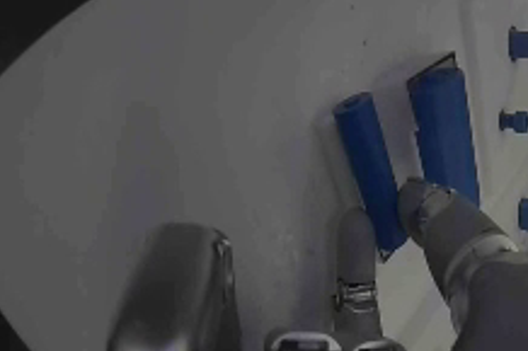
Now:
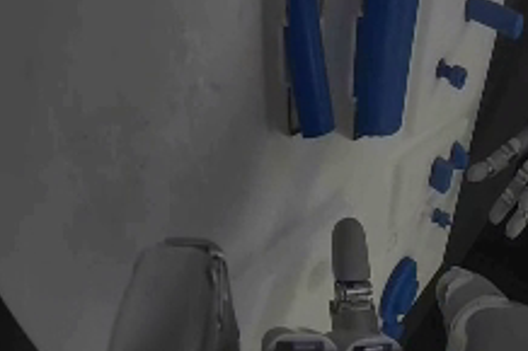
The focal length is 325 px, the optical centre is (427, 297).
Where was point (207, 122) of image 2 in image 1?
[308, 283]
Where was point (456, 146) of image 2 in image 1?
out of view
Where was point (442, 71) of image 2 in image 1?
[504, 122]
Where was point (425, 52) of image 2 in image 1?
[483, 114]
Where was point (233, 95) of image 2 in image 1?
[324, 250]
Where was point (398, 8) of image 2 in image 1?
[448, 107]
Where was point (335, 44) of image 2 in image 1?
[401, 160]
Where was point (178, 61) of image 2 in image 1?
[269, 248]
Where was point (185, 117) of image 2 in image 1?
[288, 288]
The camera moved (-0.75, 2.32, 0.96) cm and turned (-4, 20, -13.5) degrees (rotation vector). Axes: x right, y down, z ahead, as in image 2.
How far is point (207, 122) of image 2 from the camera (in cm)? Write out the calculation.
In image 1: (308, 283)
Lens distortion: too large to triangulate
Estimated depth ~ 10.2 cm
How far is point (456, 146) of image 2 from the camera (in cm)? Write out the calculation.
In image 1: out of view, so can't triangulate
Estimated depth ~ 32.5 cm
